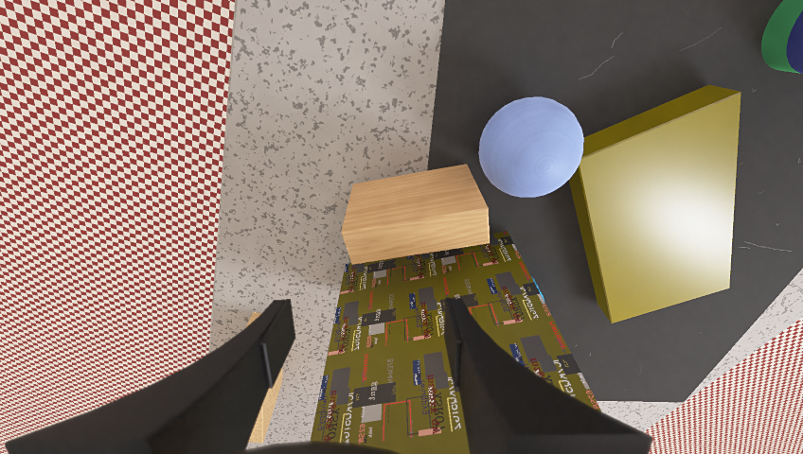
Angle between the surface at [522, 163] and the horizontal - 24°
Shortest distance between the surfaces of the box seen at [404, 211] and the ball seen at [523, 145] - 0.7 cm
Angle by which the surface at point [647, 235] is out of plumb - 90°
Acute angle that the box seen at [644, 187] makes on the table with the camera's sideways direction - 64°
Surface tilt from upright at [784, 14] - 0°
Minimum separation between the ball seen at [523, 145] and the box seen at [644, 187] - 0.6 cm
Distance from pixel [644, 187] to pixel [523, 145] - 10.5 cm
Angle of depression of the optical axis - 58°
